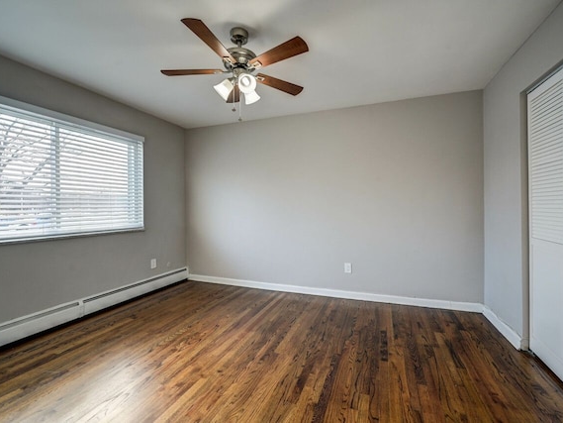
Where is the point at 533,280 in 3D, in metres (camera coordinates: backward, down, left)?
(-1.95, 0.55, -1.99)

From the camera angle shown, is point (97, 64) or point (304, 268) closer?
point (97, 64)

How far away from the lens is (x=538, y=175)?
6.17ft

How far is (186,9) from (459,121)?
288 centimetres

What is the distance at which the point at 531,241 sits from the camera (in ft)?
6.46

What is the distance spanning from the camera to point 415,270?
300 cm

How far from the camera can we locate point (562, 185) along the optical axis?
1649 millimetres

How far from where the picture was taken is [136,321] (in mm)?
2703

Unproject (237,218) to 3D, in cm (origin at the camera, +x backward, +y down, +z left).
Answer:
(-387, 11, 66)

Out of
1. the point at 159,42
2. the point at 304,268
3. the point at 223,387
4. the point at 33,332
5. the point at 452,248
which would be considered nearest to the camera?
the point at 223,387

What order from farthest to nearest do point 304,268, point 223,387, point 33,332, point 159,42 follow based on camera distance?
point 304,268 > point 33,332 > point 159,42 > point 223,387

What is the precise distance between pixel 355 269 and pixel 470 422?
1929 millimetres

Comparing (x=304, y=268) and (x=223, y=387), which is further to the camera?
(x=304, y=268)

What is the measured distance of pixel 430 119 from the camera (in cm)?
290

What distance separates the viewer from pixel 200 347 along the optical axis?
218 cm

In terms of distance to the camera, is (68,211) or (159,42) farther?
(68,211)

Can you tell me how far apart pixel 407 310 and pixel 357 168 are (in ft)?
5.84

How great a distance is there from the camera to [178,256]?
407 centimetres

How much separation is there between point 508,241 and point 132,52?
365cm

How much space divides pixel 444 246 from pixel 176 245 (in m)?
3.73

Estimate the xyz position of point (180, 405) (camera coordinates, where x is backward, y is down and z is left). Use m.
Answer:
(-1.53, 1.16, 0.60)

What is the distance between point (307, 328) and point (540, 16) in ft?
9.88

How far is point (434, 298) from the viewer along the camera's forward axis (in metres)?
2.92
